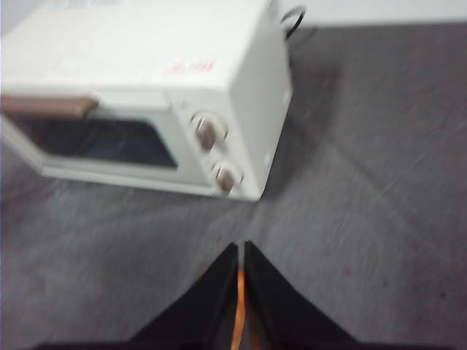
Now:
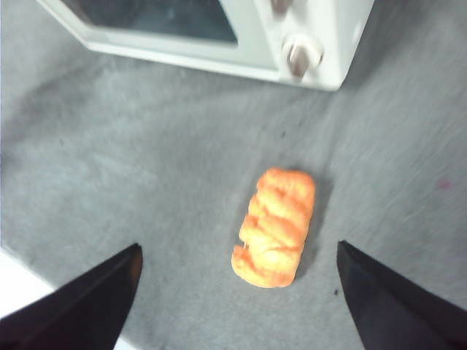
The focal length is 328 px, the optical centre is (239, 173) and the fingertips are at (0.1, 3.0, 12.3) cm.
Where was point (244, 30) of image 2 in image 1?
[182, 159]
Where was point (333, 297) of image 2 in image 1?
out of view
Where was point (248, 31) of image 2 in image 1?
[185, 159]
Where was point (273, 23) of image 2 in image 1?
[203, 154]
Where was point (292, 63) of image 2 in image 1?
[220, 181]
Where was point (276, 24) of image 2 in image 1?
[205, 154]
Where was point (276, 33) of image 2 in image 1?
[206, 160]
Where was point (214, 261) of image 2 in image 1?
out of view
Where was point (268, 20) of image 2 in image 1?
[198, 152]
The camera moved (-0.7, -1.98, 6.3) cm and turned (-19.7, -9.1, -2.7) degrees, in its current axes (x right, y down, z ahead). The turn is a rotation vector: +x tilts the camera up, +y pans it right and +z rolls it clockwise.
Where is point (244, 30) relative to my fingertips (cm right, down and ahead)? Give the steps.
Same point in image 1: (182, 159)
Lens distortion: small
Without the rotation = (182, 159) rotated by (19.7, 9.1, 2.7) degrees = (236, 39)
Shift in y = 39 - 30 = 9 px, too small to triangulate
Estimated depth ~ 30.2 cm
Right of the camera = (x - centre x) * depth / focal length = (244 - 239) * 30.2 / 328 = 0.5 cm
Down from the camera = (y - centre y) * depth / focal length = (30 - 173) * 30.2 / 328 = -13.2 cm
From the fingertips = (right, down, depth) - fingertips = (0.5, -13.2, 30.2) - (0.1, 3.0, 12.3) = (0.4, -16.2, 17.9) cm
Between the fingers? no
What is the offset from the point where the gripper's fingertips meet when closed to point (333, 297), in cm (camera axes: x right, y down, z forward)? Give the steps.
Same point in image 1: out of view, so can't triangulate
Estimated depth ~ 28.3 cm
Right of the camera = (x - centre x) * depth / focal length = (333 - 239) * 28.3 / 328 = 8.1 cm
Down from the camera = (y - centre y) * depth / focal length = (297 - 173) * 28.3 / 328 = 10.7 cm
From the fingertips = (right, down, depth) - fingertips = (8.1, 10.7, 28.3) - (0.1, 3.0, 12.3) = (8.0, 7.7, 16.0) cm
Between the fingers? no
